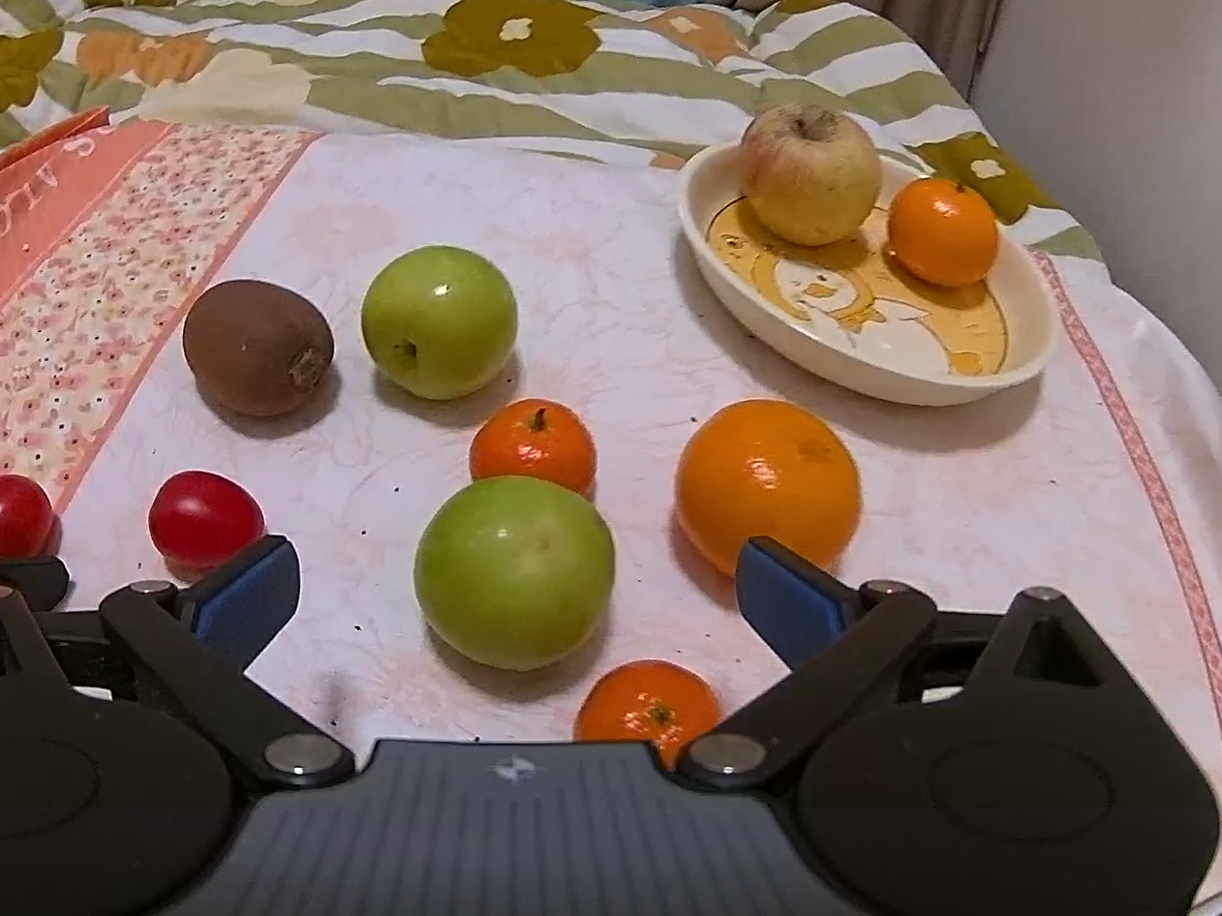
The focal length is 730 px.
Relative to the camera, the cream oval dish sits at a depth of 30.9 cm.
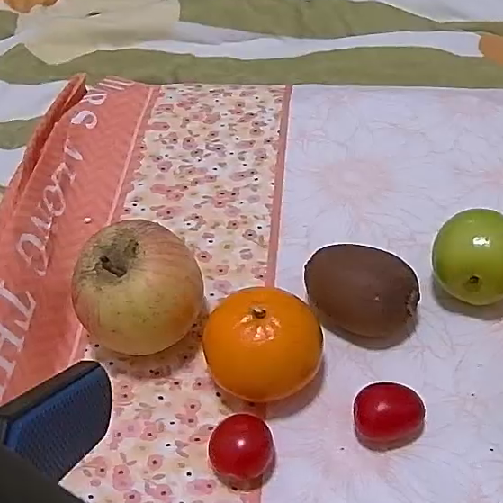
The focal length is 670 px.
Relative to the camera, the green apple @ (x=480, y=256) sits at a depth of 36.1 cm.
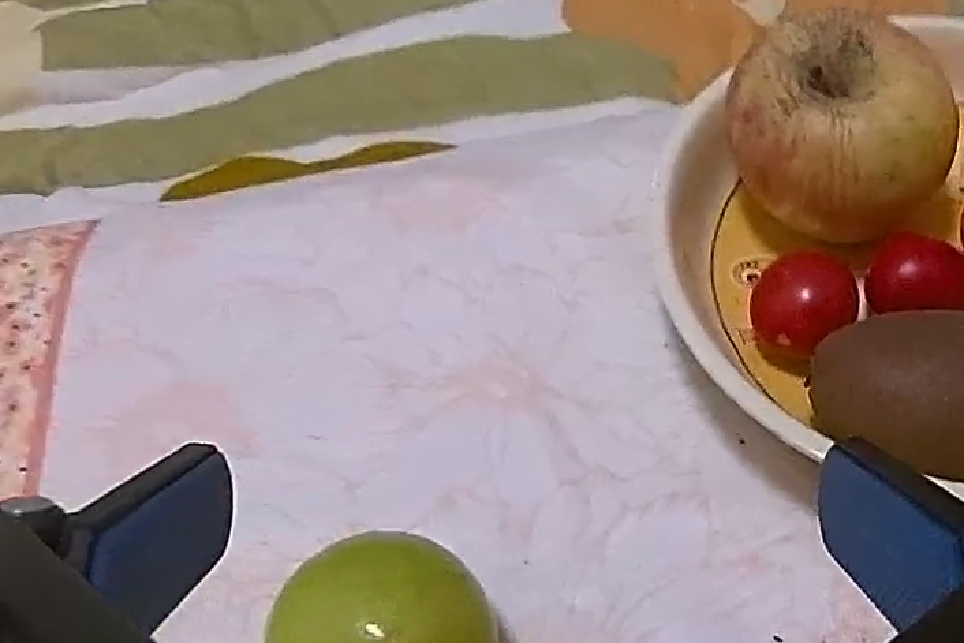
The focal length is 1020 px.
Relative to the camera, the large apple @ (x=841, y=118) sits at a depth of 28.0 cm.
